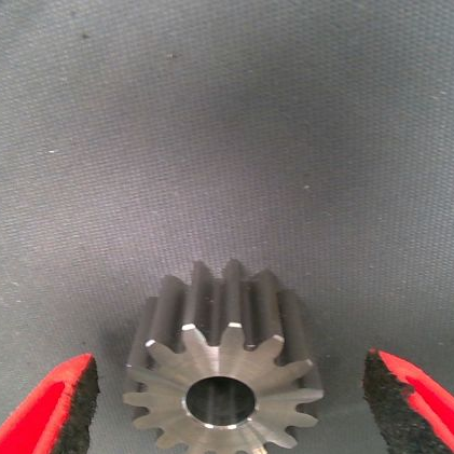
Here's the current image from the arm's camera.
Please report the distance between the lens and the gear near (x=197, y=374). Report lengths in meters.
~0.084 m

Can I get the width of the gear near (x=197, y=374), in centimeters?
~4.0 cm

